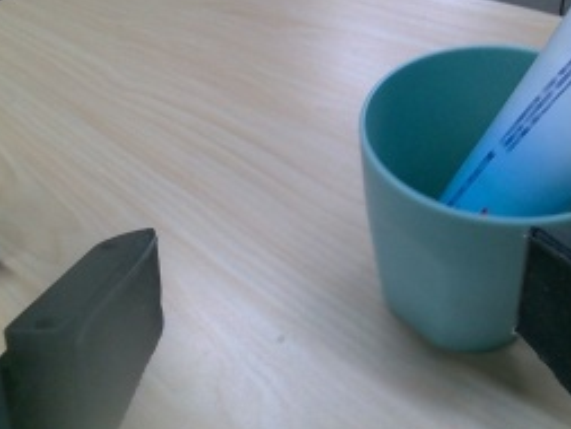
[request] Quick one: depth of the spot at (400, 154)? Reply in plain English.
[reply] Its depth is about 20.2 centimeters.
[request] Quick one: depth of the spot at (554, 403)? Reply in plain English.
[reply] Its depth is about 19.2 centimeters.
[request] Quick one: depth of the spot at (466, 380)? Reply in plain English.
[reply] Its depth is about 20.4 centimeters.
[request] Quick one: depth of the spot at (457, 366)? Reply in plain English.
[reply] Its depth is about 20.8 centimeters.
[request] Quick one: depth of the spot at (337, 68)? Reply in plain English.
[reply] Its depth is about 35.9 centimeters.
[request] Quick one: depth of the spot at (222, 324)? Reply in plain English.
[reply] Its depth is about 23.8 centimeters.
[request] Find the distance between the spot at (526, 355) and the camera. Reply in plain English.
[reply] The spot at (526, 355) sits about 20.6 centimeters away.
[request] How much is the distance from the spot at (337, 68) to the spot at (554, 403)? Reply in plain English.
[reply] It comes to 25.7 centimeters.
